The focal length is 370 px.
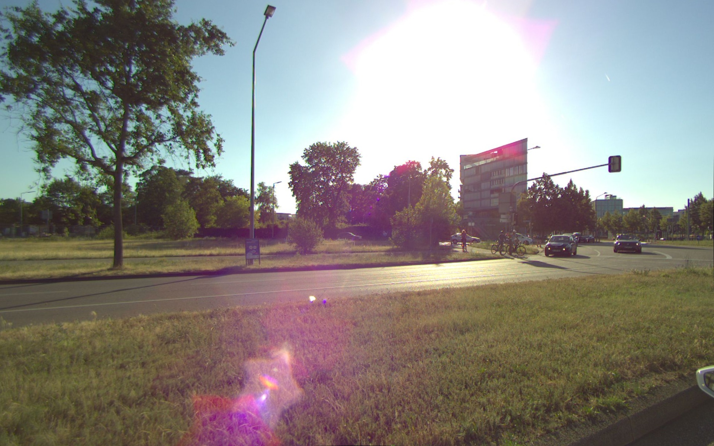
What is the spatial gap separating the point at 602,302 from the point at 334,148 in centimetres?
6899

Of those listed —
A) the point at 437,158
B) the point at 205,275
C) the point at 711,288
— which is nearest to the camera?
the point at 711,288

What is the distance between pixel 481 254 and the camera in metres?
23.1

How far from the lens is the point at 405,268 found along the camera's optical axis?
1512cm

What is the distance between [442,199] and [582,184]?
5543 cm

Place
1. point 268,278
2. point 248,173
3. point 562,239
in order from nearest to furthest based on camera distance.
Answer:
point 268,278, point 248,173, point 562,239

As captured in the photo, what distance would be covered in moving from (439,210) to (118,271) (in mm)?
28001

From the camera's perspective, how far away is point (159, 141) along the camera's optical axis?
14.8m

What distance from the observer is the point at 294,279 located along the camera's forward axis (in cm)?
1142

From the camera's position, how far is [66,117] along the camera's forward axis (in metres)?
13.6

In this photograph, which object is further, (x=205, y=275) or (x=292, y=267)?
(x=292, y=267)

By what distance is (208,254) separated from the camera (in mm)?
20796

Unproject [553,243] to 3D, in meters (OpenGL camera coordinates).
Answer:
(14.25, -1.30, -26.99)

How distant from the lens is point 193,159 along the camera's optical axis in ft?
50.9

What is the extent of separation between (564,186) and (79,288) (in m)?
86.7

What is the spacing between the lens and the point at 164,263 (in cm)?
1512

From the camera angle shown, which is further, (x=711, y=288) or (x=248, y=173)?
(x=248, y=173)

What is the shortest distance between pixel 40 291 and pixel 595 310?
11.9m

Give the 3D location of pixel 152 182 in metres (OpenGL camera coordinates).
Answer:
(-44.88, 8.97, -79.16)

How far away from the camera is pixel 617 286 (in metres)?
8.36

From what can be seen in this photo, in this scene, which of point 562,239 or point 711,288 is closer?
point 711,288

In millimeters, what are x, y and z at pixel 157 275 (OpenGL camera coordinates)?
(-6978, -1659, -12638)

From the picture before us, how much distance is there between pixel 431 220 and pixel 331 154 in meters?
40.2
